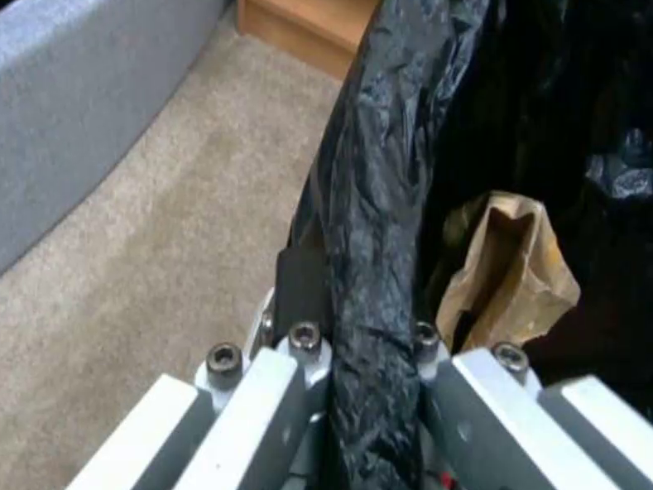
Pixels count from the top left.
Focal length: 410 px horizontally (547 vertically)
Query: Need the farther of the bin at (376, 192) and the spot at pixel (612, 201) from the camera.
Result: the spot at pixel (612, 201)
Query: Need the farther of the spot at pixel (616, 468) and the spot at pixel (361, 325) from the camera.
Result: the spot at pixel (361, 325)
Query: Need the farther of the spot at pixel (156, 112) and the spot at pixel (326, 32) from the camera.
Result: the spot at pixel (326, 32)
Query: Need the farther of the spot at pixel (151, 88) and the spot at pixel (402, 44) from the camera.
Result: the spot at pixel (151, 88)
